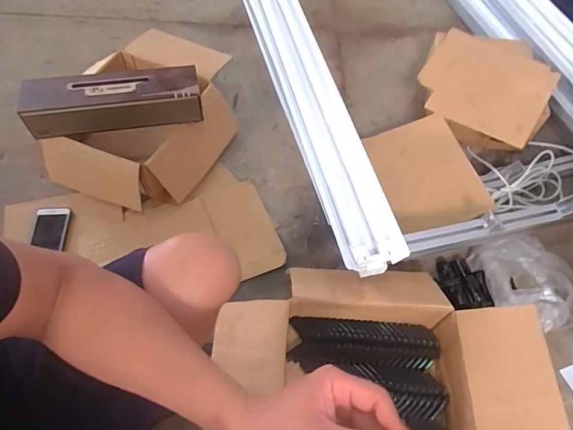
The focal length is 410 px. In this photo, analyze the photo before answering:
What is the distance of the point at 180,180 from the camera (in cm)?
108.5

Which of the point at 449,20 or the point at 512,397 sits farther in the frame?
the point at 449,20

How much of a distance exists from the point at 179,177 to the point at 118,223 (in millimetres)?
191

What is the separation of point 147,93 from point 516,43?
3.397ft

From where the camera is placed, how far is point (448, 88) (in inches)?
43.53

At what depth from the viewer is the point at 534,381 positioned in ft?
2.197

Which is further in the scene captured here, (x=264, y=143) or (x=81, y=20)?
(x=81, y=20)

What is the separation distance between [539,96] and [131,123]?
1035 millimetres

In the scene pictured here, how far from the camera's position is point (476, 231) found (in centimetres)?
83.8

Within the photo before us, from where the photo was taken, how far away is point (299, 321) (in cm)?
84.1

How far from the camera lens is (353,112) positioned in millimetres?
1237

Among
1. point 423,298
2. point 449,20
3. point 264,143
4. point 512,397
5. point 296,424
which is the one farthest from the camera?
point 449,20

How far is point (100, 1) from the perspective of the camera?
5.056ft

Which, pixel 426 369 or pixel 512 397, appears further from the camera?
pixel 426 369

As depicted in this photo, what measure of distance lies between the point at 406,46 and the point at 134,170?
0.979 metres

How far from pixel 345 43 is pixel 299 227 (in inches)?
30.33

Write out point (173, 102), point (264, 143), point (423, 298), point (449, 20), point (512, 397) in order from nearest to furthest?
point (512, 397) < point (423, 298) < point (173, 102) < point (264, 143) < point (449, 20)

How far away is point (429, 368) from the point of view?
80.4 centimetres

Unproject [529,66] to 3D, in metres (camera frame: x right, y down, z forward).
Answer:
(0.675, -0.412, 1.131)

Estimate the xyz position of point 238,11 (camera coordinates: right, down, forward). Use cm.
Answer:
(-17.4, -73.5, 148.5)

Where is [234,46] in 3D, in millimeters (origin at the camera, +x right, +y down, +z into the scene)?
(-168, -547, 1334)

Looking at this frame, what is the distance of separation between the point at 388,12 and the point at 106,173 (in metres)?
1.121

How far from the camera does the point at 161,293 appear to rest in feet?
1.525
